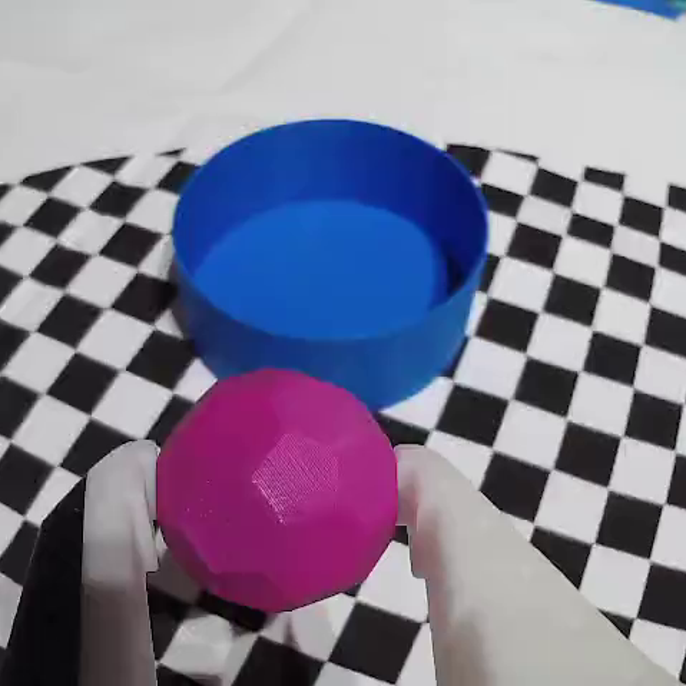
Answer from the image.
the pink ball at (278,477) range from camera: 4 inches
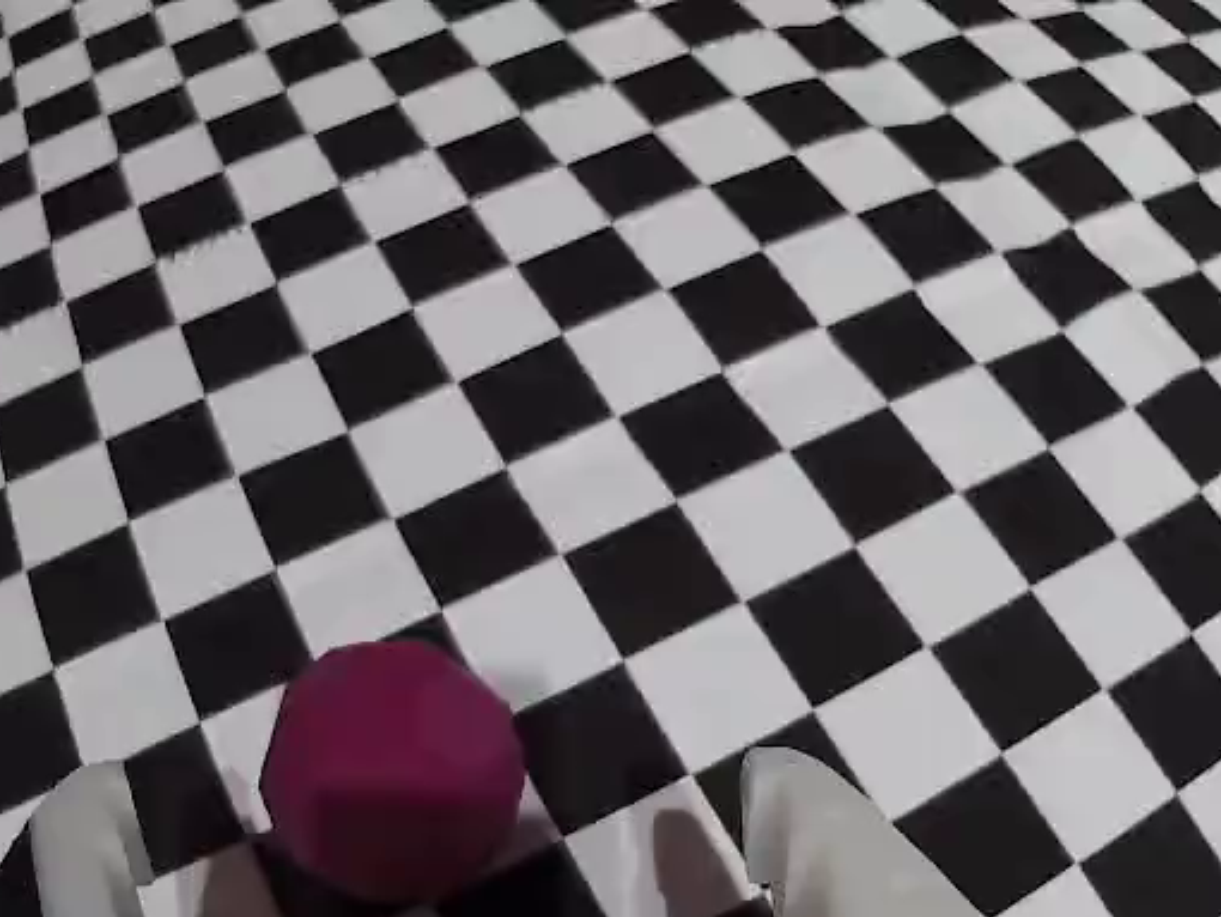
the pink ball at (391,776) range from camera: 6 inches
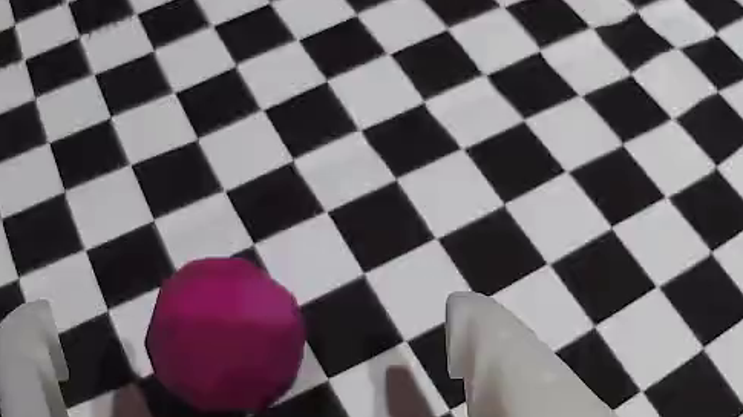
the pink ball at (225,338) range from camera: 6 inches
